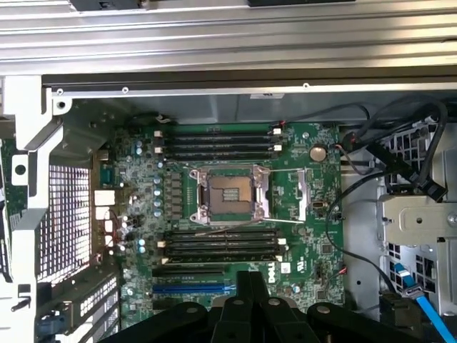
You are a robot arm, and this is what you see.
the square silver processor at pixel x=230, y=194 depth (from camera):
35.9 cm
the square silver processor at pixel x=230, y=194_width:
8.7 cm
